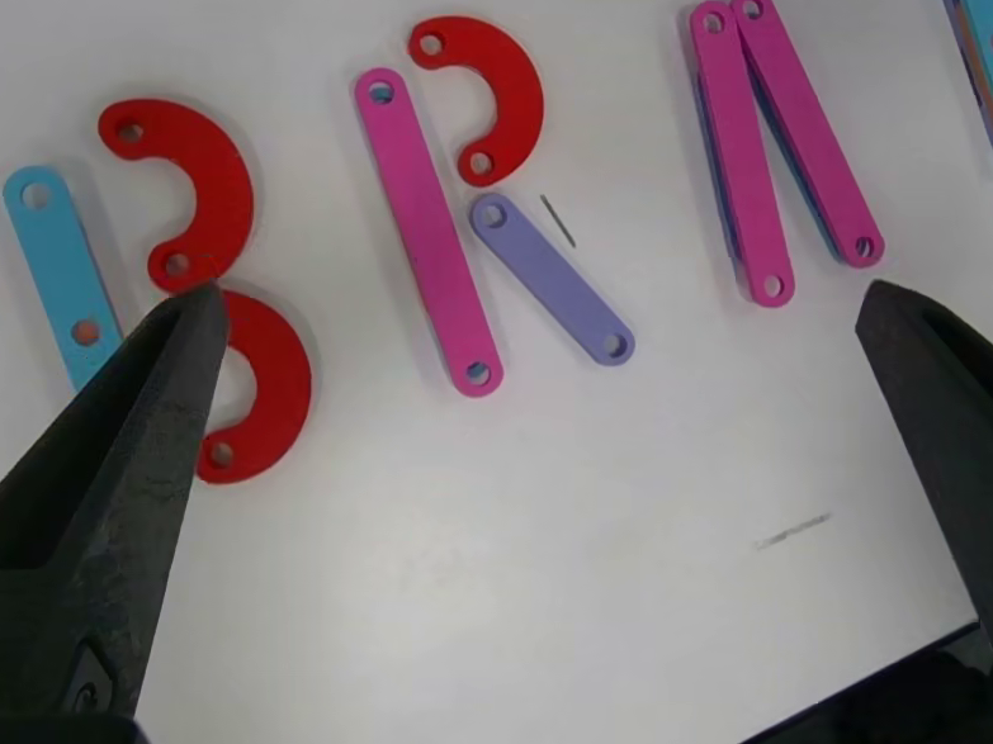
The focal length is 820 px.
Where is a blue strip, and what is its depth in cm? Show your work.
Position in the image: (45, 219)
Edge pixels: (36, 285), (94, 263)
Apparent size = √((94 - 36)² + (285 - 263)²) = 62 px
Real size ≈ 2.1 cm
Distance from the camera = focal length × real size / apparent size = 820 × 2.1 / 62 = 27.8 cm
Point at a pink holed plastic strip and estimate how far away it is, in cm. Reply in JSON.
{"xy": [772, 55], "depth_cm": 34.5}
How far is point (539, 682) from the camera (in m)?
0.33
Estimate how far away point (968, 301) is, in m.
0.38
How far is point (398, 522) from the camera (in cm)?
31.7
